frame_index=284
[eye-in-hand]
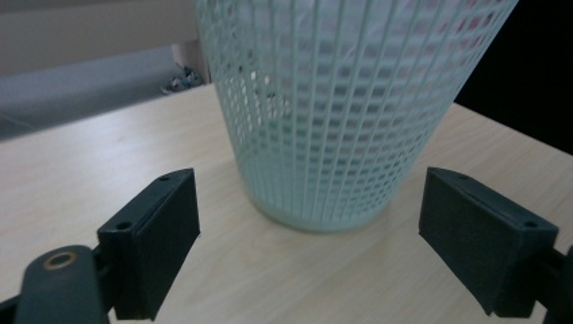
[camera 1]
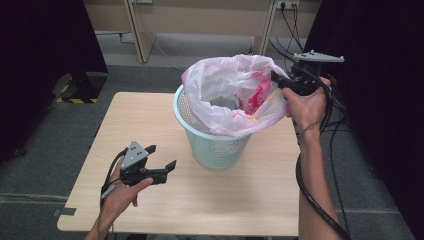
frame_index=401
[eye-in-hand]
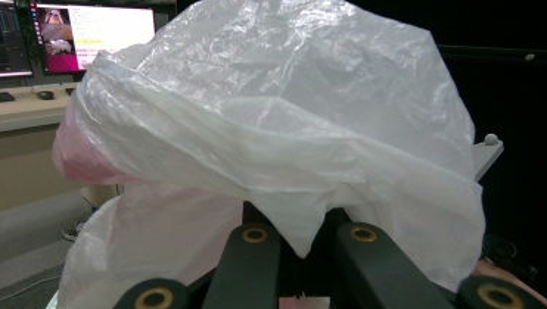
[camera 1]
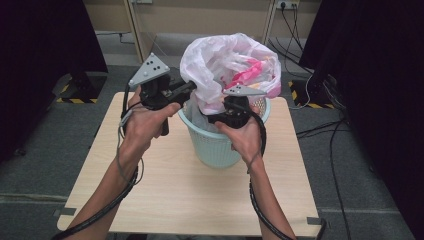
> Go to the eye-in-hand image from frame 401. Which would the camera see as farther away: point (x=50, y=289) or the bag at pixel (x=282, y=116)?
point (x=50, y=289)
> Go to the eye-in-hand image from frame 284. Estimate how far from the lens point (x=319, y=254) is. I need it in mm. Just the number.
294
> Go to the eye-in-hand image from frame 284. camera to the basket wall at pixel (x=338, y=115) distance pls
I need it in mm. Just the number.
194
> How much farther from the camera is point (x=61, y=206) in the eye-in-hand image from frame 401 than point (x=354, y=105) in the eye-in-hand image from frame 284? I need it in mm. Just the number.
1706
